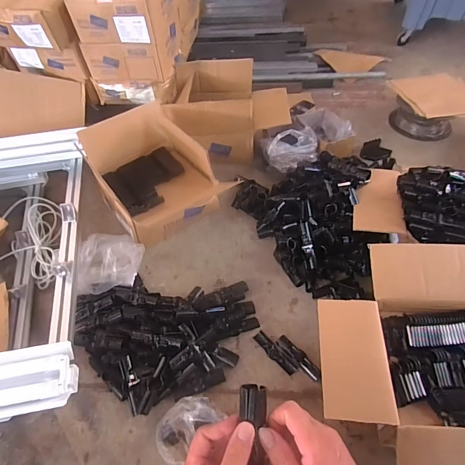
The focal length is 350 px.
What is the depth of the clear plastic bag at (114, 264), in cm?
99.8
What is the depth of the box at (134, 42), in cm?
128.0
